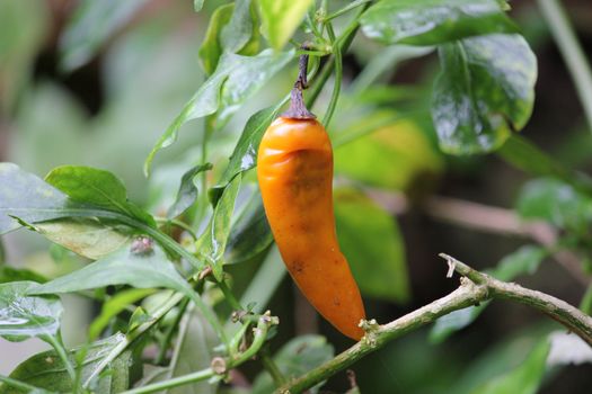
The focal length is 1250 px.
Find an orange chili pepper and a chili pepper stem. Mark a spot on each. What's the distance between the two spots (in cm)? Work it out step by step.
Orange chili pepper: pixel (307, 215), depth ≈ 39.2 cm
Chili pepper stem: pixel (297, 93), depth ≈ 39.6 cm
Gap across the image ≈ 3.9 cm
Depth gap = 39.6 − 39.2 = 0.4 cm
Straight-line distance = √(gap across the image² + depth gap²) = √(3.9² + 0.4²) = 3.9 cm
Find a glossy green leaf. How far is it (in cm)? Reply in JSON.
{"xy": [122, 271], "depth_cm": 36.5}
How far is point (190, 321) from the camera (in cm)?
47.1
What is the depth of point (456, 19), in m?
0.402
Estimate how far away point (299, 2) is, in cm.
34.6
